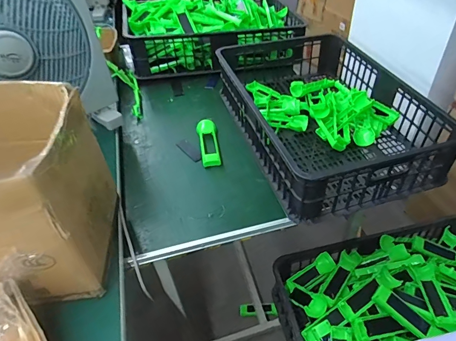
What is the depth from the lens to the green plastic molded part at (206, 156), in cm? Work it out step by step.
Edge pixels: (204, 118), (212, 167)
Physical size parallel to the image plane: about 12.3 cm
Size in the image = sqrt((212 - 204)^2 + (167 - 118)^2) = 50 px
Focal length: about 330 px
Distance = focal length * physical size / size in the image = 330 * 12.3 / 50 = 81.2 cm
